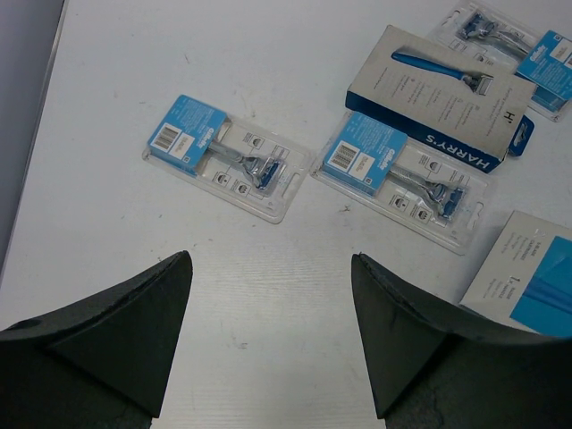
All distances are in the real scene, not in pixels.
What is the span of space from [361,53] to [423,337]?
0.464 m

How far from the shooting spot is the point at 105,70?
0.479 metres

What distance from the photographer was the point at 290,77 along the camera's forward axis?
457mm

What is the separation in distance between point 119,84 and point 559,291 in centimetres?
56.3

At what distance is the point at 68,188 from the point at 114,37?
23.0cm

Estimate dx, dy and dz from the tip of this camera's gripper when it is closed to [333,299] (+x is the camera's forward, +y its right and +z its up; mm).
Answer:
(222, 58, -69)

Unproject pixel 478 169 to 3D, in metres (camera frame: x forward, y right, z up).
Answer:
(0.402, 0.225, 0.057)

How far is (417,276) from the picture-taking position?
37.3cm

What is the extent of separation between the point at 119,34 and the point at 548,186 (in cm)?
59.0

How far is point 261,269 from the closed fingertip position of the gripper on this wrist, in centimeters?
24.0

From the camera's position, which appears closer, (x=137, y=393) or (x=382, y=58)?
(x=137, y=393)

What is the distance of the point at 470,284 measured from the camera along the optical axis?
0.358 metres

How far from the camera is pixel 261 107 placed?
44.5 cm

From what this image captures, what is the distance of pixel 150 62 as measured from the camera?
18.80 inches

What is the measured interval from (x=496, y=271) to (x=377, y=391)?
30.2 cm

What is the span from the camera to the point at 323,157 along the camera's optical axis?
418mm

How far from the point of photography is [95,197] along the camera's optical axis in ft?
1.384

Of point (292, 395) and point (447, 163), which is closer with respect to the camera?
point (292, 395)

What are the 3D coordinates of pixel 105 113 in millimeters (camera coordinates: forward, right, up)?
(458, -235, 138)

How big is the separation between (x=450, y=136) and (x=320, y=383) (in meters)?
0.297

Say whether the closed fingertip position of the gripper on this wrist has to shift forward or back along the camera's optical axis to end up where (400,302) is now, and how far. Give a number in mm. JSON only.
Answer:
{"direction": "back", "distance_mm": 59}

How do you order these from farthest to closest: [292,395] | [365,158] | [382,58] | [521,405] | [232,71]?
[232,71], [382,58], [365,158], [292,395], [521,405]

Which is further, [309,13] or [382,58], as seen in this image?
[309,13]

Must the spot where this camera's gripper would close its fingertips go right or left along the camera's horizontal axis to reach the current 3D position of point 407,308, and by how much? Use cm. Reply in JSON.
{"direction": "right", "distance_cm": 3.6}

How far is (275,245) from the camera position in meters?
0.392

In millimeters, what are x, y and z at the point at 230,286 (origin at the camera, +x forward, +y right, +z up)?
(381, -58, -74)

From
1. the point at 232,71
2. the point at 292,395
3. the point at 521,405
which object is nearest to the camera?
the point at 521,405
